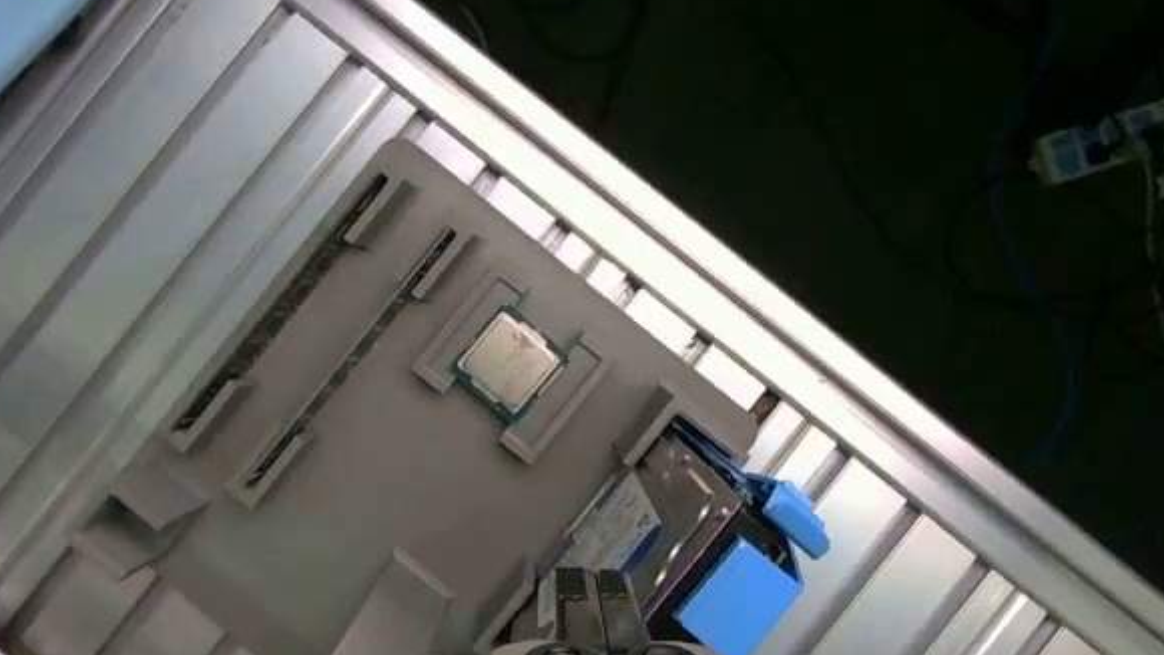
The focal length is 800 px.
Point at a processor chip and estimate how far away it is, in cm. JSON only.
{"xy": [510, 360], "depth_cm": 33.3}
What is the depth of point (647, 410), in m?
0.33
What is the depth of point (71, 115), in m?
0.36
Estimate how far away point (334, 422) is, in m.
0.35
